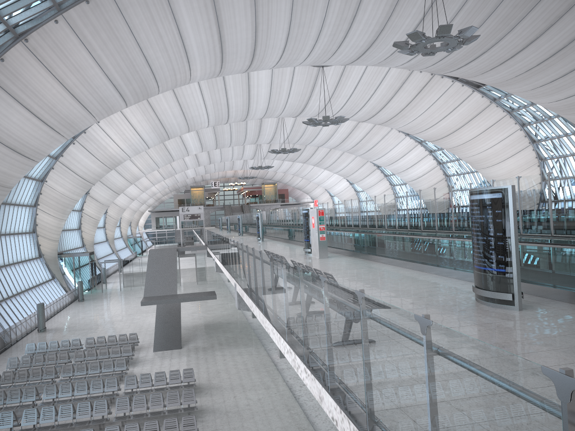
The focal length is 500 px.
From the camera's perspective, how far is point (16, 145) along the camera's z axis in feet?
86.1

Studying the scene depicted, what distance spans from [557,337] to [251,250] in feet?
17.4

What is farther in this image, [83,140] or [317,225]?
[83,140]

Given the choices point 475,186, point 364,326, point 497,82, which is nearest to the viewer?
point 364,326

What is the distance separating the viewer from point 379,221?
1948 cm

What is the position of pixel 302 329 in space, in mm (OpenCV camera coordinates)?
(162, 1240, 5432)

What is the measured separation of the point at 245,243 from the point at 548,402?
30.0 m

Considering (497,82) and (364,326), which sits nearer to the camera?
(364,326)

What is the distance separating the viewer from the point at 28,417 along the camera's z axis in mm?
16240

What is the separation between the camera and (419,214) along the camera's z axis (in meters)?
16.1

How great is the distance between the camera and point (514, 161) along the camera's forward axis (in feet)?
170

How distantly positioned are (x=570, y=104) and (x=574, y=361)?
37.3 meters

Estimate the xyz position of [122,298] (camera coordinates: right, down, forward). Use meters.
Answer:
(-14.88, 7.50, 44.81)

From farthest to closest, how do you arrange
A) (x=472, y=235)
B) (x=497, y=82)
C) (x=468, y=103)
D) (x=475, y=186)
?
1. (x=468, y=103)
2. (x=497, y=82)
3. (x=475, y=186)
4. (x=472, y=235)

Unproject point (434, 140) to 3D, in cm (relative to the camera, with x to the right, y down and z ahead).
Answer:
(1609, -824, 5435)

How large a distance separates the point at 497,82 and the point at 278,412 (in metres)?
30.7

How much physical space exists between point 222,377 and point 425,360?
64.2ft

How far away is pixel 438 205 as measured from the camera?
586 inches

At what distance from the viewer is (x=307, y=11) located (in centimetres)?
2696

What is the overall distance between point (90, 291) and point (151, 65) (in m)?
30.1

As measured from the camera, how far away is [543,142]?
48791mm

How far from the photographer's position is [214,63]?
29.7 m
